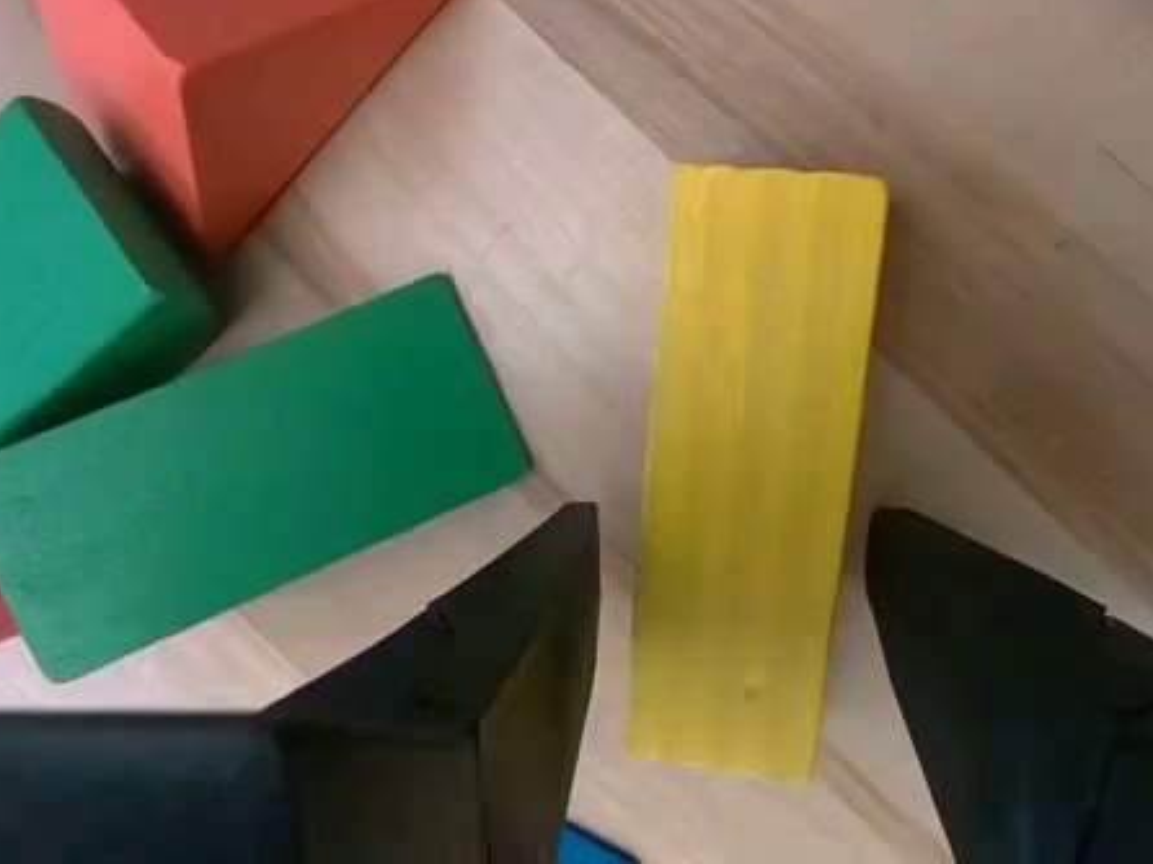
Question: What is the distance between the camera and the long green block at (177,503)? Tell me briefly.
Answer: Maybe 10.1 centimetres.

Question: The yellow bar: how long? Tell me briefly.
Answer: About 6.6 centimetres, I think.

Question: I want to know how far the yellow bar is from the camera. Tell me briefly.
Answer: Around 8.5 centimetres.

